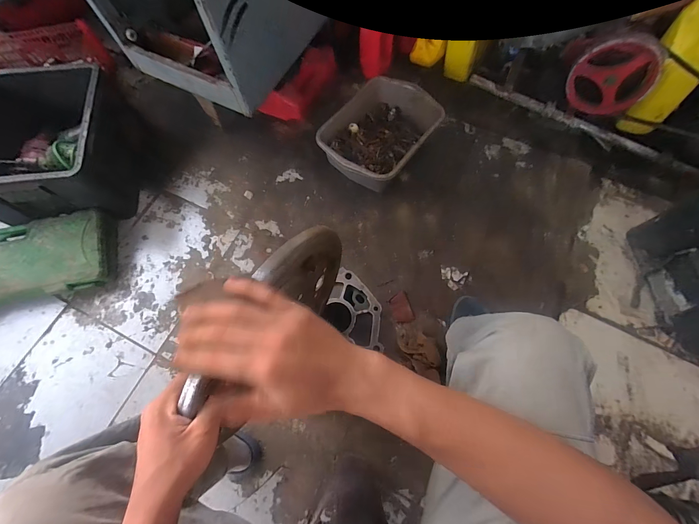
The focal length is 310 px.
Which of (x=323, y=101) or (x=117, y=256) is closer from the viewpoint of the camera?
(x=117, y=256)

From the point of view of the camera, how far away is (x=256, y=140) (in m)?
1.029

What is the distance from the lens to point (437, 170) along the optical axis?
0.951m

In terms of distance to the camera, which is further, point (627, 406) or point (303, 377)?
point (627, 406)

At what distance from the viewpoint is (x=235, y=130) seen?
103.8 cm

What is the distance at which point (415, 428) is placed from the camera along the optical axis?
0.831ft

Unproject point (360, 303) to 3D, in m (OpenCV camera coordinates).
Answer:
(0.020, 0.079, 0.594)

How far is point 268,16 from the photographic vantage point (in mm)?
709

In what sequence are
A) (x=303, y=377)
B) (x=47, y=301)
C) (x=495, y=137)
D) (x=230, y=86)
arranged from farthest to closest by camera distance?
(x=495, y=137)
(x=47, y=301)
(x=230, y=86)
(x=303, y=377)

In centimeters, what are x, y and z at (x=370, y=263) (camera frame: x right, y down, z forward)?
(6.1, 0.5, 89.3)

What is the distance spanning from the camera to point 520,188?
947 mm

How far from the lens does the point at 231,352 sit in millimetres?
237

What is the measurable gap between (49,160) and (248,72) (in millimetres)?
617

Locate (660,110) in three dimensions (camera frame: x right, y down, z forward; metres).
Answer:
(0.761, -0.371, 0.768)

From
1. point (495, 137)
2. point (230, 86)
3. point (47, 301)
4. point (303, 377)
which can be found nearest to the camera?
point (303, 377)

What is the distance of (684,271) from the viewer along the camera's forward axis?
752 millimetres

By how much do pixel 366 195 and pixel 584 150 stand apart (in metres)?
0.664

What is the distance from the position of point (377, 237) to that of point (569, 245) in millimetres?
530

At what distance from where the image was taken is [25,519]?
11.09 inches

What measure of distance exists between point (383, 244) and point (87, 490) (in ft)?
2.459

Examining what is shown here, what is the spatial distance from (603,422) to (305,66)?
1.280 m

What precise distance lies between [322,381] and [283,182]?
2.715ft

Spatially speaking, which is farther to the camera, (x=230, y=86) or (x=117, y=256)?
(x=117, y=256)
